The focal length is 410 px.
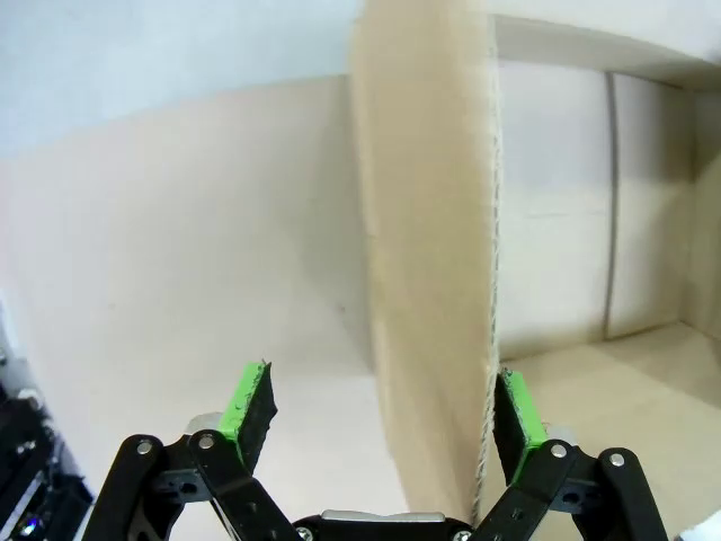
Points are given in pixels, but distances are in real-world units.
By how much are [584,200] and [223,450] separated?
1.067 feet

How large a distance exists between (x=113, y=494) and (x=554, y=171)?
1.100 ft

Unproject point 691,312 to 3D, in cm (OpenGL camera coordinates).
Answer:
(35.3, -3.8, -33.5)

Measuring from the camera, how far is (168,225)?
28.2cm

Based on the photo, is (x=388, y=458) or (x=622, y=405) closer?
(x=622, y=405)

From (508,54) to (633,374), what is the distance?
255 mm

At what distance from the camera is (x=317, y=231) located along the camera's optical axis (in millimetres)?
295

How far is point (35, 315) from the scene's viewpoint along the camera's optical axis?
0.949 feet

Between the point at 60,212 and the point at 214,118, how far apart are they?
0.153 metres

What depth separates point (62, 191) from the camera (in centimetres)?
26.2

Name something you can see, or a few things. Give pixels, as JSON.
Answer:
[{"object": "upright end panel", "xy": [428, 283]}]

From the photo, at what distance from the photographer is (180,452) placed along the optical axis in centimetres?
9.3

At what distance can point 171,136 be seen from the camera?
0.263 metres

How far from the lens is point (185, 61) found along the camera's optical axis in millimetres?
252

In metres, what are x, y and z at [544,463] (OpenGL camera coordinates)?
(0.044, -0.045, -0.084)

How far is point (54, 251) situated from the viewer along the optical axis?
276 mm

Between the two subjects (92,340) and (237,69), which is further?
(92,340)

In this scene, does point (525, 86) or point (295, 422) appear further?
point (295, 422)
